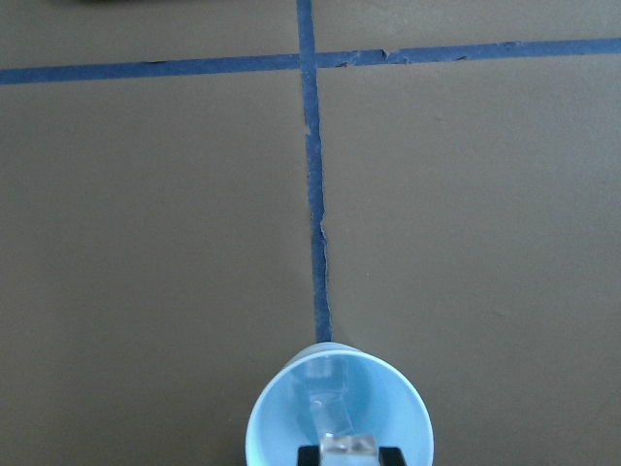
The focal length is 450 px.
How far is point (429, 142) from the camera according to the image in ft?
0.915

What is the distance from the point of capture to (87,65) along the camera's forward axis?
0.278 meters

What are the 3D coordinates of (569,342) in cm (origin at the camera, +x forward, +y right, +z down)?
(27.1, 15.6, 6.7)

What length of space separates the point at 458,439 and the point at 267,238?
0.541 feet

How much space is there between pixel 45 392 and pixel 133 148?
154mm

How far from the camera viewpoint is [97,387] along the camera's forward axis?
0.264 meters

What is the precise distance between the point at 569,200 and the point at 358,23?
172 millimetres

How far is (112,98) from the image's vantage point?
0.909ft

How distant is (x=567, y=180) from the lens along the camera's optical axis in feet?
0.915

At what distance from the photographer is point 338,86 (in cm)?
28.0

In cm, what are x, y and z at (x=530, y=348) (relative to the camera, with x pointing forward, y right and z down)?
(27.0, 13.2, 7.0)

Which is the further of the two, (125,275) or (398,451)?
(125,275)

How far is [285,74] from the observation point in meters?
0.280

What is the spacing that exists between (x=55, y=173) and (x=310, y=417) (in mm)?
212

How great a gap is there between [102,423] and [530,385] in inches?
10.03

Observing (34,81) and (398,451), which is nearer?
(398,451)

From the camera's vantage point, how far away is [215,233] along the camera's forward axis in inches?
10.72

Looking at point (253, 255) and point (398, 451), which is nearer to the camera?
point (398, 451)

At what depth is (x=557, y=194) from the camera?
27.8cm

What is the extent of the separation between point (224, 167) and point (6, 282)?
147 mm

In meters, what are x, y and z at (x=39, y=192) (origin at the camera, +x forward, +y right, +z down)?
(0.272, -0.166, -0.024)
